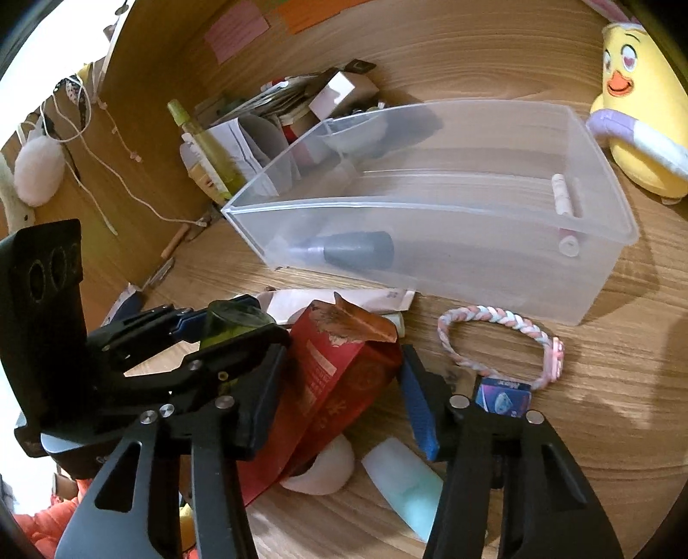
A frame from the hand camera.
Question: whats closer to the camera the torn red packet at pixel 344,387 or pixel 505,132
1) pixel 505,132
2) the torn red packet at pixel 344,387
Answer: 2

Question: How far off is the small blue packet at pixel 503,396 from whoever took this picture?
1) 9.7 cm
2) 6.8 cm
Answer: 1

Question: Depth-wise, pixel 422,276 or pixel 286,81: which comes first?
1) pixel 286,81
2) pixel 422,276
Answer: 2

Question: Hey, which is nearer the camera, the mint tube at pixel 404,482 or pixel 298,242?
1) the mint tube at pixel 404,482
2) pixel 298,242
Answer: 1

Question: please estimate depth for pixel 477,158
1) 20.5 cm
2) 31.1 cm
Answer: 1

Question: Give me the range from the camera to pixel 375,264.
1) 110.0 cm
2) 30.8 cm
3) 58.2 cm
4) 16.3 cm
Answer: 4

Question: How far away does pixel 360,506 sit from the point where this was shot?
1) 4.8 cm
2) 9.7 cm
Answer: 2

